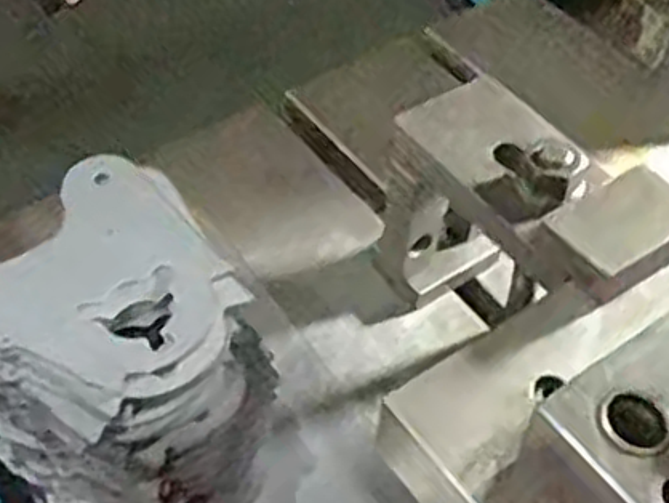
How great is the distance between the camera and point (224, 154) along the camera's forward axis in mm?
842

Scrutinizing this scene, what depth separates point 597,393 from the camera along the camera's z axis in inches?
17.66

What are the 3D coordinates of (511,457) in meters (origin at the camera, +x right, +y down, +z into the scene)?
(0.080, 0.093, 0.472)

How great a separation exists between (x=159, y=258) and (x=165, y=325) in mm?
40

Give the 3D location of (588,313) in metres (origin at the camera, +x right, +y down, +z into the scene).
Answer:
(0.133, 0.031, 0.536)

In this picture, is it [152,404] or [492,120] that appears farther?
[492,120]

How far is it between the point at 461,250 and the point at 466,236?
0.023 meters

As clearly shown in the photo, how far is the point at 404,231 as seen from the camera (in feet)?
2.221

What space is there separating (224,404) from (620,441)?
210 mm

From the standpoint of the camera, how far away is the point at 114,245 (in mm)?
544

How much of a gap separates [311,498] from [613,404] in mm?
237

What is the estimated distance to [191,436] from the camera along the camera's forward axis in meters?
0.540

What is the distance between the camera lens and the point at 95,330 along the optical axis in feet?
1.685

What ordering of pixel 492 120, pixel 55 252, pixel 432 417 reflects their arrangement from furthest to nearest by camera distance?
pixel 492 120 → pixel 55 252 → pixel 432 417

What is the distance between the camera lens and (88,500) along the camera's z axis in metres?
0.588

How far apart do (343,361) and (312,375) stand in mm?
23

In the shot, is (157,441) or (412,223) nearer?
(157,441)

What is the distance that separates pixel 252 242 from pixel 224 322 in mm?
257

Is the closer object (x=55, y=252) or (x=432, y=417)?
(x=432, y=417)

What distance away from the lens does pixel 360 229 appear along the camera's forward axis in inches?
29.51

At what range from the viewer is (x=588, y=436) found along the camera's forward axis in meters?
0.436

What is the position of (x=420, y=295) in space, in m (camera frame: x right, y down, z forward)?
(0.060, 0.030, 0.721)

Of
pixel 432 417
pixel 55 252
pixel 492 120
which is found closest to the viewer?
pixel 432 417
